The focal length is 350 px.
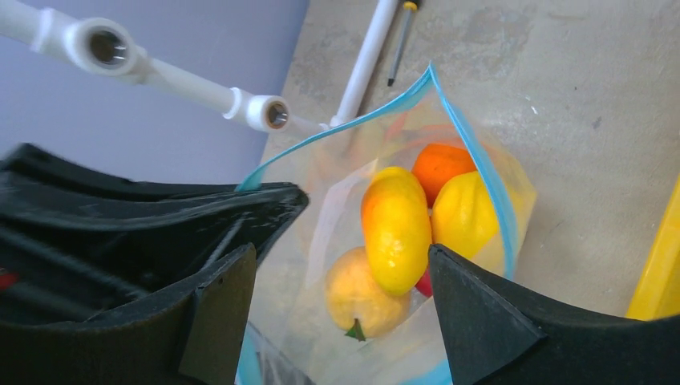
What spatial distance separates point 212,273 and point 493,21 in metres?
0.391

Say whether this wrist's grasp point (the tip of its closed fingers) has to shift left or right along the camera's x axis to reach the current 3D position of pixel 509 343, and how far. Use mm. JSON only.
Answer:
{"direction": "right", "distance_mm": 38}

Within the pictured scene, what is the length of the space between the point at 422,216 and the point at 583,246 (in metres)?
0.142

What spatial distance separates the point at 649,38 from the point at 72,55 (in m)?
0.438

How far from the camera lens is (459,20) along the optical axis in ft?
1.305

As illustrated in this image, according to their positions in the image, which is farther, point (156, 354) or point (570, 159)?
point (570, 159)

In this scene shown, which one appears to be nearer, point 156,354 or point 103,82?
point 156,354

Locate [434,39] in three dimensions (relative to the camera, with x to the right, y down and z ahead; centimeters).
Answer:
(10.5, -18.9, 41.6)

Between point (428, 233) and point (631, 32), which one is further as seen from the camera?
point (631, 32)

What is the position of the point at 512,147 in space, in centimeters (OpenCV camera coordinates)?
(15.9, -4.8, 33.4)

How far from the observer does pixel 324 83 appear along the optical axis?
0.537 meters

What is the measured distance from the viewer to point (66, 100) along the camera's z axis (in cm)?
43.6

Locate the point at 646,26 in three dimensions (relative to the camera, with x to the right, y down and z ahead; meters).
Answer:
(0.244, -0.138, 0.280)

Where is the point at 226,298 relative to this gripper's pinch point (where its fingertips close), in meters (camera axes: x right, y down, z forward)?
(-0.036, 0.006, -0.038)

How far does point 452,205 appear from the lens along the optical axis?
0.248 metres

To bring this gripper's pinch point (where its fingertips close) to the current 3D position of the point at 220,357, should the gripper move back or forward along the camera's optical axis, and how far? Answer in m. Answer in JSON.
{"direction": "back", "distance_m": 0.043}

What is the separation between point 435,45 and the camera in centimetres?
41.3

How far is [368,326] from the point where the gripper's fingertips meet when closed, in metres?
0.153

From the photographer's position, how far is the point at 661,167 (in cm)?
25.8

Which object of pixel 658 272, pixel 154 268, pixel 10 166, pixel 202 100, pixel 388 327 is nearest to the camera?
pixel 10 166

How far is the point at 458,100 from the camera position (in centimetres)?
38.1

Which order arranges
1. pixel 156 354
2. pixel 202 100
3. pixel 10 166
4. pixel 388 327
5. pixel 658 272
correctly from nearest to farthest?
1. pixel 156 354
2. pixel 10 166
3. pixel 658 272
4. pixel 388 327
5. pixel 202 100

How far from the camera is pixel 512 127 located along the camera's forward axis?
0.336 m

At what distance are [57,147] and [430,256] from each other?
506mm

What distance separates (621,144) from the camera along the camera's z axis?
276 mm

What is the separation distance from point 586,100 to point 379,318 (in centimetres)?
25.7

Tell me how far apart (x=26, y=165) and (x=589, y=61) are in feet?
1.280
